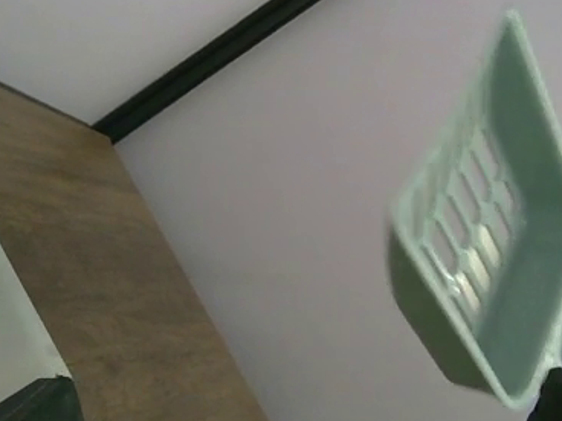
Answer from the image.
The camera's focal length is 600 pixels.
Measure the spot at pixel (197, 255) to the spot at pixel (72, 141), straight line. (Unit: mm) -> Around 216 millimetres.
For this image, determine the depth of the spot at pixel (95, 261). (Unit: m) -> 0.548 metres, roughly.
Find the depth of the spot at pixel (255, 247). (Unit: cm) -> It's 77.0 centimetres away.
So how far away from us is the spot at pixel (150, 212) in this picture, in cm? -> 75.1 centimetres.
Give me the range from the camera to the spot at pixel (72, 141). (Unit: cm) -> Roughly 67.2 centimetres from the viewpoint.
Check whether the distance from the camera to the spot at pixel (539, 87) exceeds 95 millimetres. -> yes
